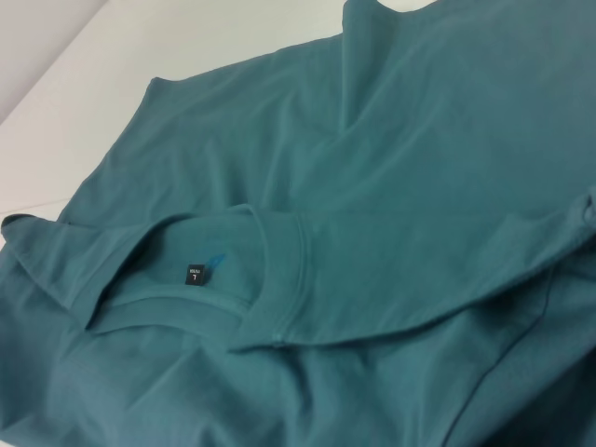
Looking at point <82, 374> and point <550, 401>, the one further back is point <82, 374>.
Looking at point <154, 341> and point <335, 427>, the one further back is point <154, 341>.
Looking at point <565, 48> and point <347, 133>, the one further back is point <347, 133>.
